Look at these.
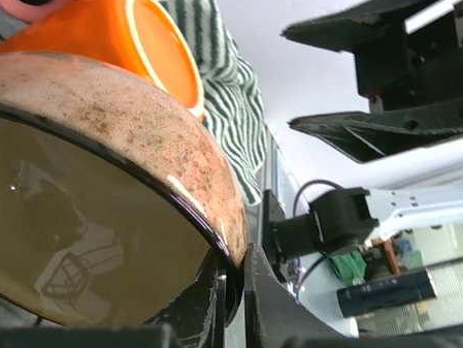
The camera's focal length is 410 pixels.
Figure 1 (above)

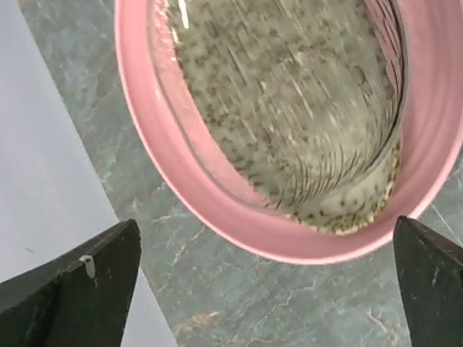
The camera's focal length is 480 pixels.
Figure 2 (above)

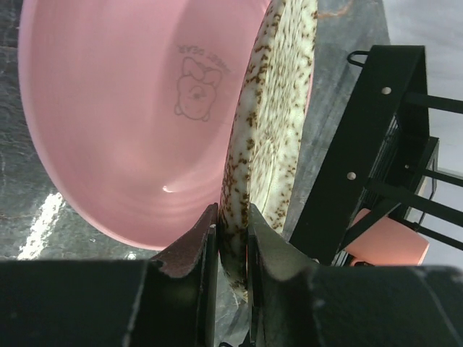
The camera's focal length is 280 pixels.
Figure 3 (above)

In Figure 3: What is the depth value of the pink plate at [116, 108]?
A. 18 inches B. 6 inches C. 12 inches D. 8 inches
B

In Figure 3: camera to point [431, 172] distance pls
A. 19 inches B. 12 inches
A

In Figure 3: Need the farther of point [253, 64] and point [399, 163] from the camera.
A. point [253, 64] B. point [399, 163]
B

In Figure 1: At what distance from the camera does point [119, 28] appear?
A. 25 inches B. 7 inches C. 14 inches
B

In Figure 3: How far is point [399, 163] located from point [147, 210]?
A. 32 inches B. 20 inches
B

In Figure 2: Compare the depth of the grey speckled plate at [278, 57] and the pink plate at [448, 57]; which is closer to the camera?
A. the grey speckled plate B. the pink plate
B

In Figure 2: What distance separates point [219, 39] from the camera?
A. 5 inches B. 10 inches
B

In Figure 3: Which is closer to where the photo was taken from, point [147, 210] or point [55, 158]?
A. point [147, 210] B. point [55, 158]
B

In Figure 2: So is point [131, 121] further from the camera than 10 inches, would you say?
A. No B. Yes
B

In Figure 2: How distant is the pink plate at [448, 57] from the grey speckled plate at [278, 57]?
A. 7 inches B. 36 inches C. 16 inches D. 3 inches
D

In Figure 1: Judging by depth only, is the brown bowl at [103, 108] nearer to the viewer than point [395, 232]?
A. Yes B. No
A

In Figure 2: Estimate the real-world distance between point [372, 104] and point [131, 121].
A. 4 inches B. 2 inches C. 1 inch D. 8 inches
D

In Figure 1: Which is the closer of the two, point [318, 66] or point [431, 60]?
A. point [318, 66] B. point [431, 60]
B

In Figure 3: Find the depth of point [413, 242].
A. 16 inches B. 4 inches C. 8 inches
A

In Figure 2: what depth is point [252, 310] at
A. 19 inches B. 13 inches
B

